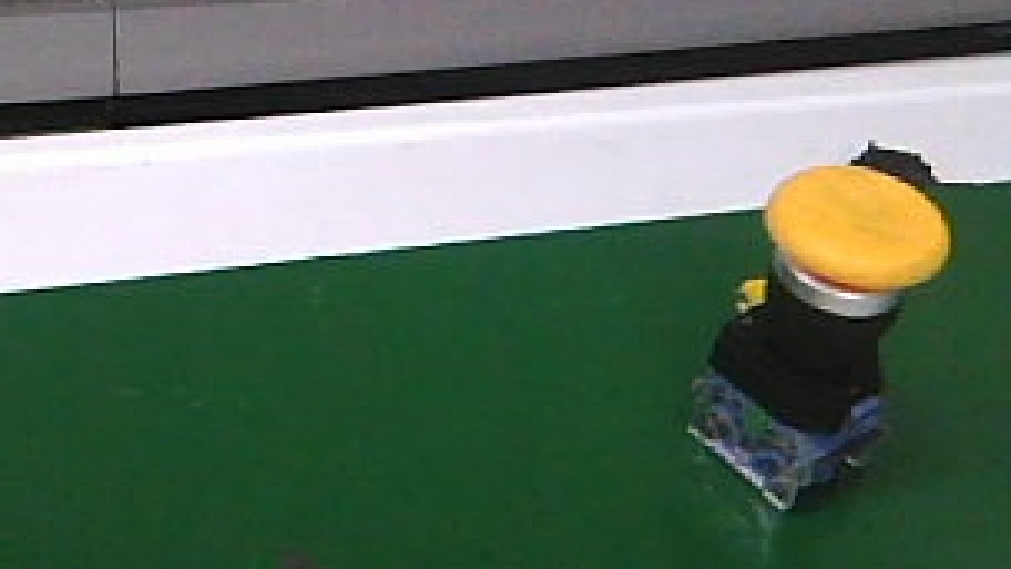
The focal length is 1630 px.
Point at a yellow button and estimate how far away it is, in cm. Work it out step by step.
Position in the image: (853, 224)
Opposite edges: (773, 199), (946, 256)
Size in pixels = √((946 − 773)² + (256 − 199)²) = 182 px
True size ≈ 3.7 cm
Distance = focal length × true size / size in pixels = 1630 × 3.7 / 182 = 33.1 cm
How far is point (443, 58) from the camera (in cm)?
61.2
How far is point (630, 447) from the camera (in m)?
0.398
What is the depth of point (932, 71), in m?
0.638
